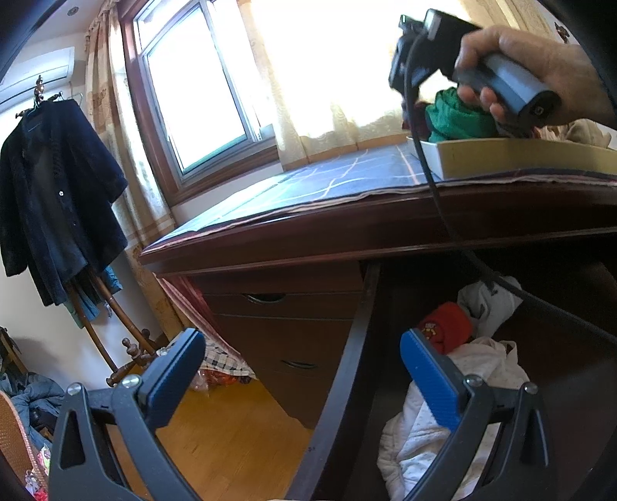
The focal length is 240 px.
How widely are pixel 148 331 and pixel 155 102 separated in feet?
4.47

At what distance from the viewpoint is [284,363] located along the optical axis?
435 mm

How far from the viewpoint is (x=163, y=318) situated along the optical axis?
1238mm

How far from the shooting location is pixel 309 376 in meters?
0.43

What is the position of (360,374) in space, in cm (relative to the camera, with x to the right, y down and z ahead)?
(3.7, 6.9, 13.3)

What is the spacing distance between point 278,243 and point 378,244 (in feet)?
0.31

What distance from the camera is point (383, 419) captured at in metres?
0.16

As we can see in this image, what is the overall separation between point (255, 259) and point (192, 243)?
92 mm

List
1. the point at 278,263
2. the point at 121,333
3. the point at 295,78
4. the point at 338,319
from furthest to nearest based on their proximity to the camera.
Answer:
the point at 121,333, the point at 295,78, the point at 338,319, the point at 278,263

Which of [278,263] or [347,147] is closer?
[278,263]

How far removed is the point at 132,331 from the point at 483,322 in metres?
1.23

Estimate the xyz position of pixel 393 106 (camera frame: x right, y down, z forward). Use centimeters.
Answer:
(26.9, -46.2, 53.9)

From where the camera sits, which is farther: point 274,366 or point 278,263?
point 274,366

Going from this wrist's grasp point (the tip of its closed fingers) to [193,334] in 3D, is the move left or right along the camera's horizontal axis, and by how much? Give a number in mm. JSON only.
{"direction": "left", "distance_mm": 50}

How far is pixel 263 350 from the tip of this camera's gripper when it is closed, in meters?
0.34

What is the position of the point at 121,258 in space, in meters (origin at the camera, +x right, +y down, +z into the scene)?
(-1.065, -0.036, 1.101)

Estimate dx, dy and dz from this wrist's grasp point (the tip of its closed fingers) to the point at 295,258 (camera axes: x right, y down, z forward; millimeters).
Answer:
(-5, -41, 104)

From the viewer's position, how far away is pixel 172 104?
91.3 cm

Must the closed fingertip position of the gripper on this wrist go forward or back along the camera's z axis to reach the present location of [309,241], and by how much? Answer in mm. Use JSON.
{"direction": "forward", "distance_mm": 84}

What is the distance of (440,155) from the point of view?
14.5cm

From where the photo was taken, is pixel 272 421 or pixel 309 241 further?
pixel 272 421

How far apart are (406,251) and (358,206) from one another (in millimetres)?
57

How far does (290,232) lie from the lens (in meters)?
0.21

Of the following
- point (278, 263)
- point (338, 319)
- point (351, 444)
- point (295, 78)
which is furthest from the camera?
point (295, 78)

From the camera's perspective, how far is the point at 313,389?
1.508ft

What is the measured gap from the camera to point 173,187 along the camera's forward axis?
3.758 feet

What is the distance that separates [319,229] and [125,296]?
57.14 inches
